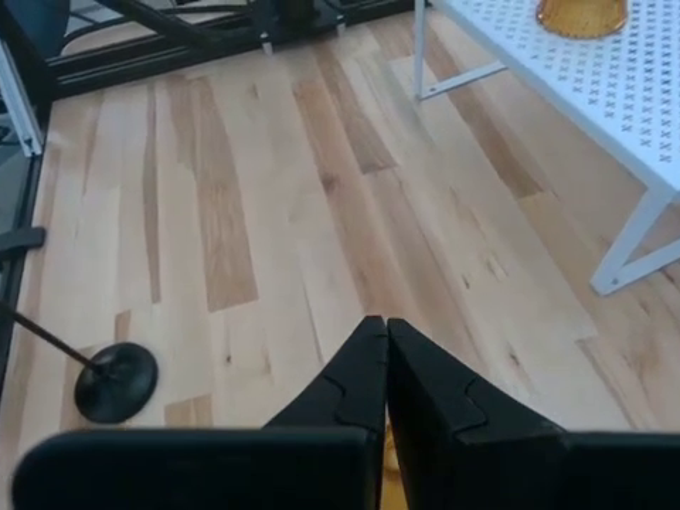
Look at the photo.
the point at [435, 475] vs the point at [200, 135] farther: the point at [200, 135]
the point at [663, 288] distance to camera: 38.0 centimeters
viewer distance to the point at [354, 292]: 41.1 centimeters
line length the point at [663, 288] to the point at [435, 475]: 40.7 centimeters
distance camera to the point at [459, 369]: 7.5 centimeters
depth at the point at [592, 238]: 41.5 centimeters
